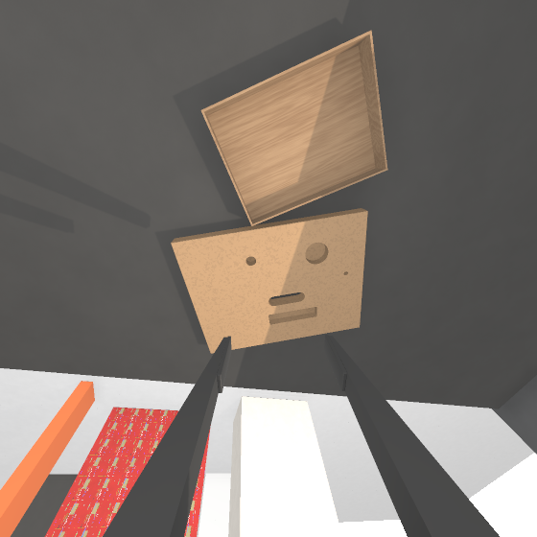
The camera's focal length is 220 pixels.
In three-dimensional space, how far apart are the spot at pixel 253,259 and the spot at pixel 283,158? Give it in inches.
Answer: 4.5 inches
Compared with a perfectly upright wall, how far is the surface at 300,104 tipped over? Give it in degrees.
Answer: 90°
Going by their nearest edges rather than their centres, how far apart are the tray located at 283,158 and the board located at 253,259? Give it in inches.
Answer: 0.2 inches
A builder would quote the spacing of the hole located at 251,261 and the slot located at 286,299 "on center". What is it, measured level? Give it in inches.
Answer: 2.8 inches
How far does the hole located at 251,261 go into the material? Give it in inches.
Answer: 0.5 inches
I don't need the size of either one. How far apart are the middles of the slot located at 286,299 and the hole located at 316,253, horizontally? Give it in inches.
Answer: 2.8 inches
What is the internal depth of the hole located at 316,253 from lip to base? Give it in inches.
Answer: 0.4 inches
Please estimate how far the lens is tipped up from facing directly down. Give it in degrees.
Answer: 27°
